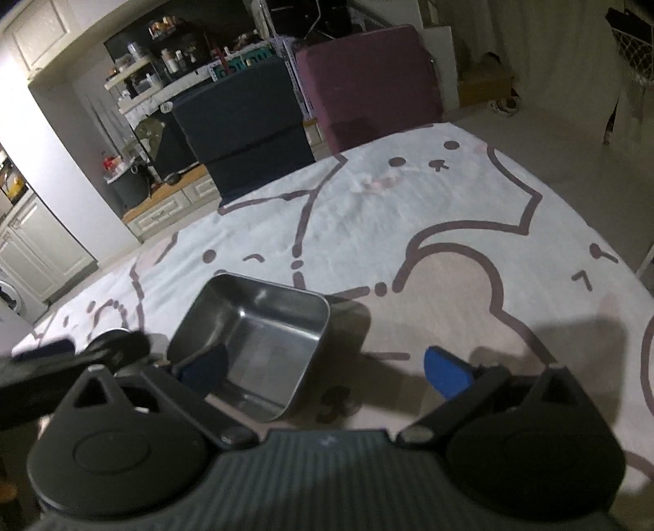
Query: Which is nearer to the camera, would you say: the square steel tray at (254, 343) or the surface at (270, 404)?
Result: The surface at (270, 404) is nearer.
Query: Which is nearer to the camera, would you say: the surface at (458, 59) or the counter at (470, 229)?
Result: The counter at (470, 229) is nearer.
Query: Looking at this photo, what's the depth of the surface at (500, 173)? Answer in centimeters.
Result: The surface at (500, 173) sits about 31.7 centimeters away.
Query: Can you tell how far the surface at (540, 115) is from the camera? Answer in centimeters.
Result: Approximately 167.0 centimeters.
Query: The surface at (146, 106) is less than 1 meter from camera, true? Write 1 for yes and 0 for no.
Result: 0
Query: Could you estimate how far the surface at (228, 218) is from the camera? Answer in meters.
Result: Around 0.405 meters.
